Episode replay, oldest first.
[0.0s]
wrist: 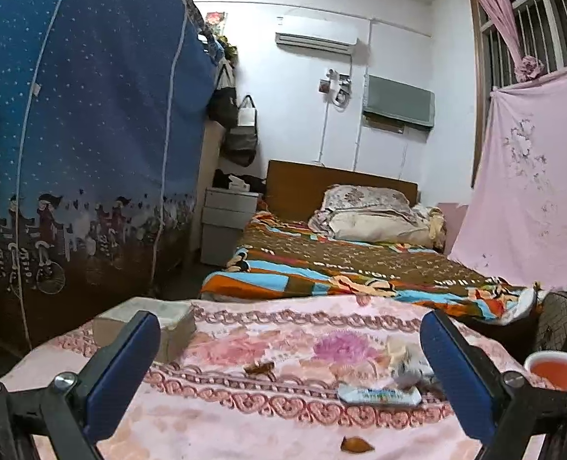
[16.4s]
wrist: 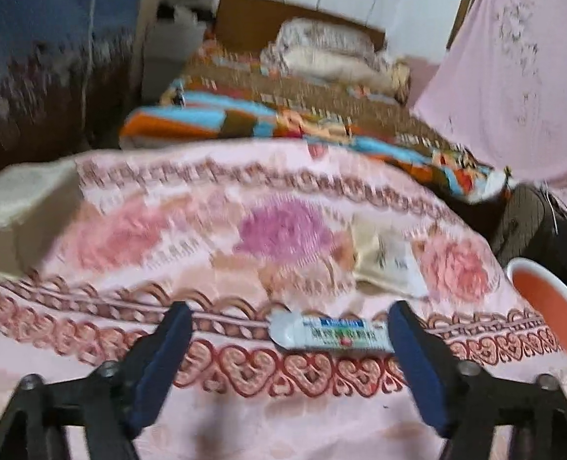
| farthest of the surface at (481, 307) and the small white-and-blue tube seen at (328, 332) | The surface at (481, 307). |
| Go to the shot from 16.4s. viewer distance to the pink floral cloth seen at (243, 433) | 11.1 centimeters. |
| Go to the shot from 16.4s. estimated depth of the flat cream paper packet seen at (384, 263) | 21.4 centimeters. |
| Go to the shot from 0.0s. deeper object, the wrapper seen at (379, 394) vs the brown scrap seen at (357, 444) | The wrapper. |
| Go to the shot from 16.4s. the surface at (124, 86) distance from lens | 136.7 centimeters. |
